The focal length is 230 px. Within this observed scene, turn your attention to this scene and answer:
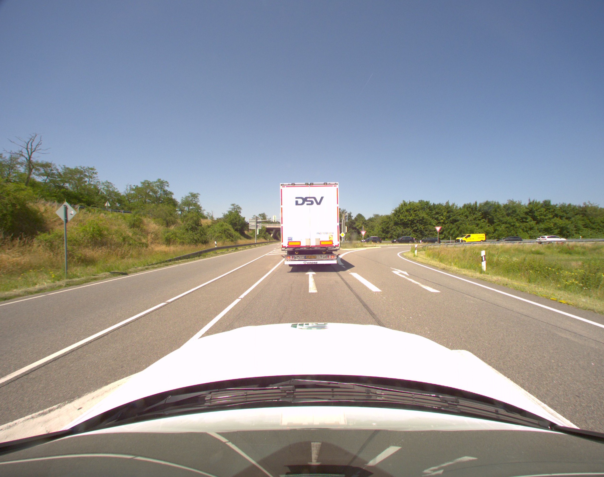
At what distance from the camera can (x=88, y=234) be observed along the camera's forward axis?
603 inches

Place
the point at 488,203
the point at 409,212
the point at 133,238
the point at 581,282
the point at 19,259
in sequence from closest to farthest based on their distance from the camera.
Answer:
1. the point at 581,282
2. the point at 19,259
3. the point at 133,238
4. the point at 409,212
5. the point at 488,203

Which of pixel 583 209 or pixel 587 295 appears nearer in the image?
pixel 587 295

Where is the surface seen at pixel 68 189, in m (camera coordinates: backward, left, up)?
(-28.62, 30.08, 5.90)

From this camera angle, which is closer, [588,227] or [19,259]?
[19,259]

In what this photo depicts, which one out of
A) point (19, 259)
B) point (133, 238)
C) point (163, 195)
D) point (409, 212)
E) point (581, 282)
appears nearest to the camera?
point (581, 282)

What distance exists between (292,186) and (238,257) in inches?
417

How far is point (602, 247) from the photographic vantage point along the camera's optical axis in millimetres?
36063

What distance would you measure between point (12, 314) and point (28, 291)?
2745mm

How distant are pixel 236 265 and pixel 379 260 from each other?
9042 millimetres

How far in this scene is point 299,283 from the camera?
299 inches

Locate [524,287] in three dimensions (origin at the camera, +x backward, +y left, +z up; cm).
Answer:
(-675, -652, -149)

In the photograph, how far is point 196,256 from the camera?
60.1ft

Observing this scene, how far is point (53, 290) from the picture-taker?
722 cm

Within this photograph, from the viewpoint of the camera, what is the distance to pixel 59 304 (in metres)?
5.64

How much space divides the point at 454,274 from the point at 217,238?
34293 millimetres

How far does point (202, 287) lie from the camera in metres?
7.27

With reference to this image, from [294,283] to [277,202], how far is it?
3824mm

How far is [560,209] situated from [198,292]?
85.4 m

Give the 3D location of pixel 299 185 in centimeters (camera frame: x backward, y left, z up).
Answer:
(-992, 28, 222)

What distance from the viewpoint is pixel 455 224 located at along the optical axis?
52579mm

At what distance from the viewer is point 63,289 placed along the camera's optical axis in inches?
292

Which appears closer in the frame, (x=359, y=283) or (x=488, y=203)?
(x=359, y=283)
